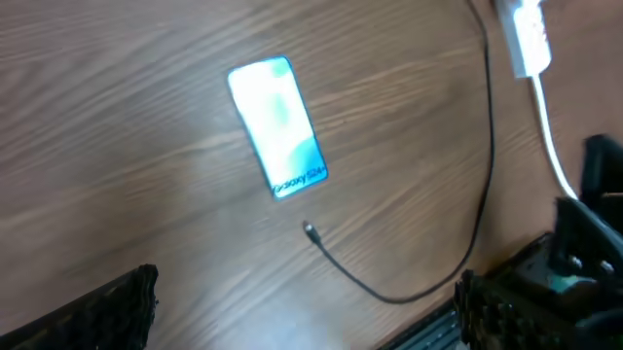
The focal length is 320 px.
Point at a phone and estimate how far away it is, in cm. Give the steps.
Position in the image: (263, 82)
Edge pixels: (255, 63), (300, 190)
Span in the image = sqrt((300 - 255)^2 + (190 - 63)^2) = 135 px
True span ≈ 15.5 cm
Depth = focal length * true span / span in the image = 320 * 15.5 / 135 = 36.7 cm
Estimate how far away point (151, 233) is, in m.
0.34
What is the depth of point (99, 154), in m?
0.31
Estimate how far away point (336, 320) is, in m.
0.43
